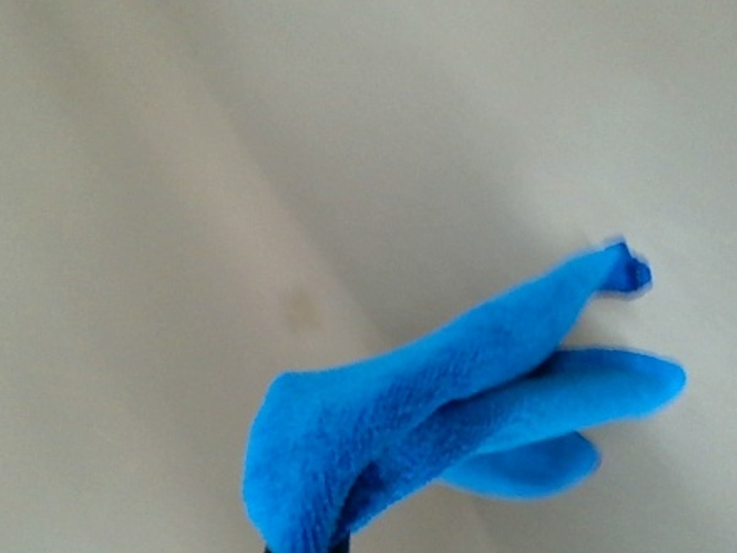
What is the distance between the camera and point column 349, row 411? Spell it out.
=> fifteen centimetres
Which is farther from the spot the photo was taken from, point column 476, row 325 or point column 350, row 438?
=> point column 476, row 325
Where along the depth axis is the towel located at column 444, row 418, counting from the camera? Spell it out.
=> seventeen centimetres
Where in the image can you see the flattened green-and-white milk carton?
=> not visible
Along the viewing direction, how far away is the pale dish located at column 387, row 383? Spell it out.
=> not in view
